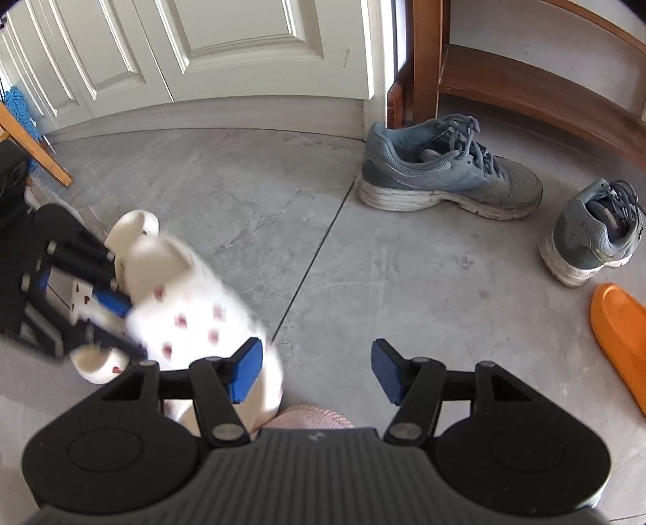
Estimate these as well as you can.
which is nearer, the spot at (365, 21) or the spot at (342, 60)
The spot at (365, 21).
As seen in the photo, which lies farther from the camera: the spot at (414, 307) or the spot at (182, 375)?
The spot at (414, 307).
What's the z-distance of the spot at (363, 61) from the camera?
30.5 cm.
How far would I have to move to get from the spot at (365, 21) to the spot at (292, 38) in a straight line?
10.4 cm.
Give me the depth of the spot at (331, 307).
29.4 cm.
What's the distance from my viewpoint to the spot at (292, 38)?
30.7 cm.
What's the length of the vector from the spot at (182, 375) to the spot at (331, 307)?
21.7 cm.
